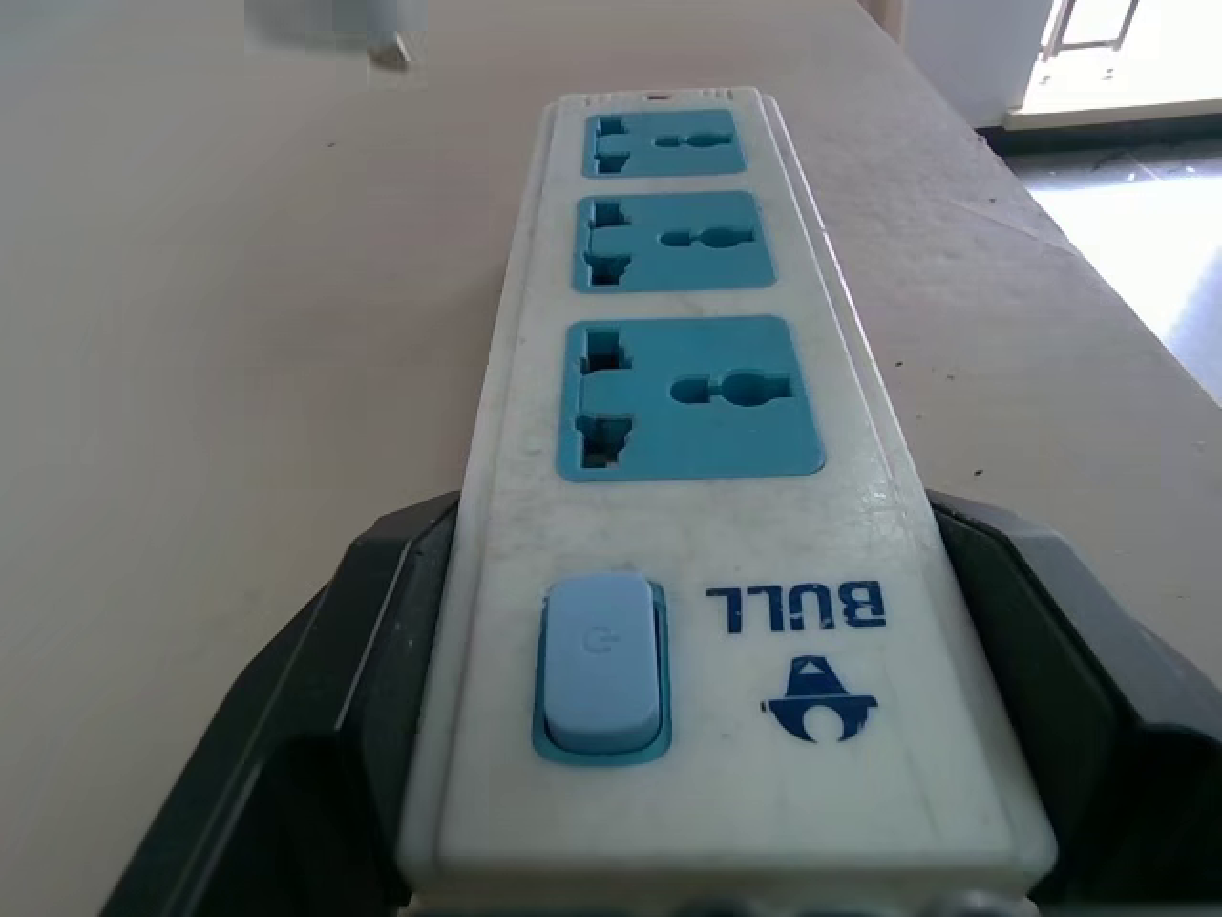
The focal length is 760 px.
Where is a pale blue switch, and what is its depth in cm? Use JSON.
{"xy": [604, 658], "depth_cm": 7.2}
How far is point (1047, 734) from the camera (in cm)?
6.5
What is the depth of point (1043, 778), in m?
0.065
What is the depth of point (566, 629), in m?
0.074
